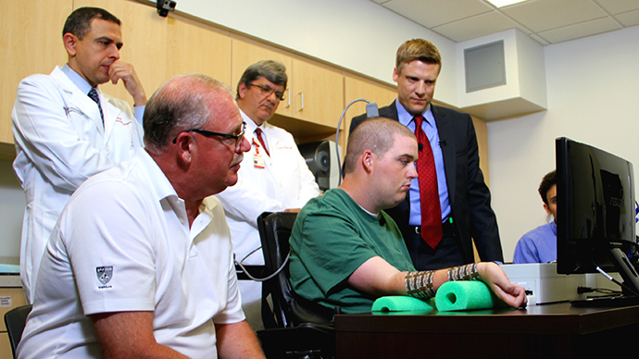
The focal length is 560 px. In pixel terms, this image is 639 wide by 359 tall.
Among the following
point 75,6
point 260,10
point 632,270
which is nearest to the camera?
point 632,270

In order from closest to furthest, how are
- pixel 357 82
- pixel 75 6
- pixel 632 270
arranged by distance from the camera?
1. pixel 632 270
2. pixel 75 6
3. pixel 357 82

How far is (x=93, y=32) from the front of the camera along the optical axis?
2170mm

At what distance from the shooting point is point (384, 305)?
3.78ft

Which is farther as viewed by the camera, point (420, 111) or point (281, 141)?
point (281, 141)

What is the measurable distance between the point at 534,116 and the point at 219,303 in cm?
498

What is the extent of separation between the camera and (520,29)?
5105 millimetres

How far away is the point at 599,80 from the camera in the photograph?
5.14m

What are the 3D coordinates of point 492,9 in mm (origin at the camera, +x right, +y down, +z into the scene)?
(1454, -1431, 4691)

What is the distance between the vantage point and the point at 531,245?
2.70 meters

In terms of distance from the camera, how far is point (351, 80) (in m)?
4.32

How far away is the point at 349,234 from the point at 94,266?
2.42 ft

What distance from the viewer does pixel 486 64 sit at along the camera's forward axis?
17.2 feet

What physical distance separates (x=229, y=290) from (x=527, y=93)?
14.6 ft

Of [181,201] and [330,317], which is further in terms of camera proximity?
[330,317]

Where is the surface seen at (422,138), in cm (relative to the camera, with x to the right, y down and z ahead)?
(42, -17, 226)

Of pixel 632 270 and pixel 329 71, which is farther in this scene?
pixel 329 71

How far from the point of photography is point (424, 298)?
128 centimetres

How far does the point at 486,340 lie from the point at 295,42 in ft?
10.6

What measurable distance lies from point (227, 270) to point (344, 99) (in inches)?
120

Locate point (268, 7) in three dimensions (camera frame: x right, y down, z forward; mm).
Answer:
(-345, -1152, 3736)

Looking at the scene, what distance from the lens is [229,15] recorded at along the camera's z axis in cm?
348

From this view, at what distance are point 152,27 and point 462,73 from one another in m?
3.30
